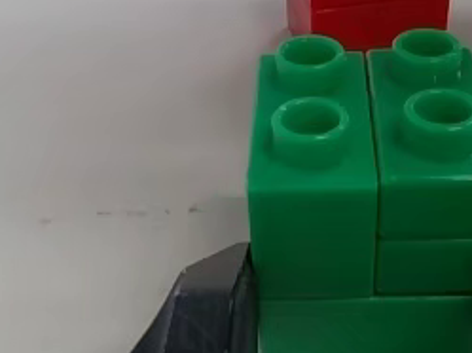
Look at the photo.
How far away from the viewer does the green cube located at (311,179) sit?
9.1 centimetres.
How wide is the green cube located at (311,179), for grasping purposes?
1.5 centimetres.
